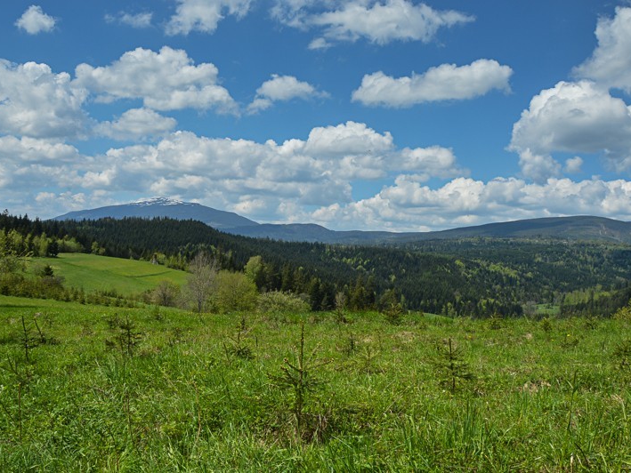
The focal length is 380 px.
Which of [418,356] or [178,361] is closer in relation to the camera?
[178,361]

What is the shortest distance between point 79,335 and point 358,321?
41.2 feet

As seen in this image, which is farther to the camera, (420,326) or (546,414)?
(420,326)

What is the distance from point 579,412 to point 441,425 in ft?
7.73

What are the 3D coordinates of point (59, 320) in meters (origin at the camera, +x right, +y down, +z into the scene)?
(-13.54, 4.46, 19.88)

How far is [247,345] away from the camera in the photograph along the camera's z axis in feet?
34.0

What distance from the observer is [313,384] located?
488 centimetres

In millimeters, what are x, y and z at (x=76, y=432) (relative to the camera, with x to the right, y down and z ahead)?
(-3014, 2473, 4737)

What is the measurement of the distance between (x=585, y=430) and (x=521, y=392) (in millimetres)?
3204

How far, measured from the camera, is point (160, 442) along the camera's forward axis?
4456 millimetres

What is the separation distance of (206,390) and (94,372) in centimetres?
348

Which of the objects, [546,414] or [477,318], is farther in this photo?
[477,318]

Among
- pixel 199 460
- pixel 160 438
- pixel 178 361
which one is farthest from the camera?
pixel 178 361

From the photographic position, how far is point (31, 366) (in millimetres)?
8276

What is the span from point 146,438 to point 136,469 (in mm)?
807

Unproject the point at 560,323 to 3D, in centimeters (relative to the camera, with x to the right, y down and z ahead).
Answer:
(1163, 415, 1847)

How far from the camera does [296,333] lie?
14475 mm

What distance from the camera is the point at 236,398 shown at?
571cm

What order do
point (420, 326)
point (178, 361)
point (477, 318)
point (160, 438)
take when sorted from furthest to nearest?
point (477, 318)
point (420, 326)
point (178, 361)
point (160, 438)

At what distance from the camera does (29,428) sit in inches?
185

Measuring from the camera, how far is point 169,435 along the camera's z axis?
15.5 ft

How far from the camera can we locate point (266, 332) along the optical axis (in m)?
15.3

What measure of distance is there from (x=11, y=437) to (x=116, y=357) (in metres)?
4.39
